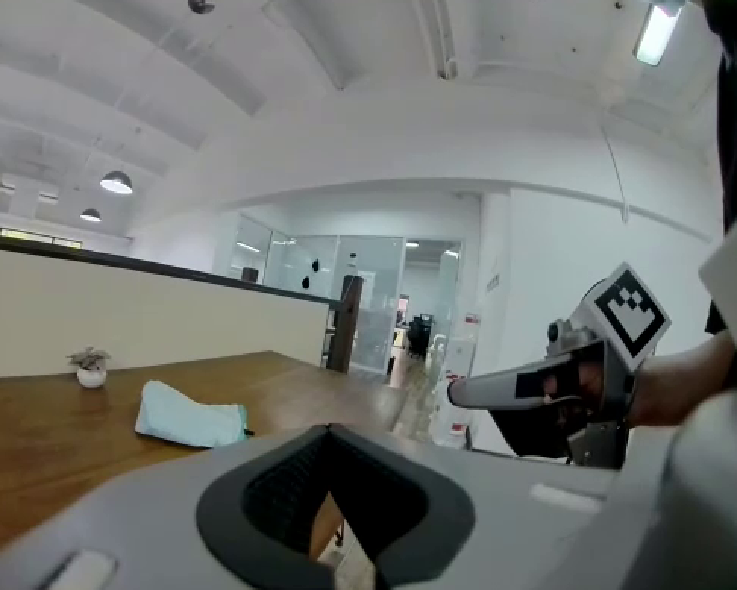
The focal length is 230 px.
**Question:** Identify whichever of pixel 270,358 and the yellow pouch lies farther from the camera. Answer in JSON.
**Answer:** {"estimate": null}

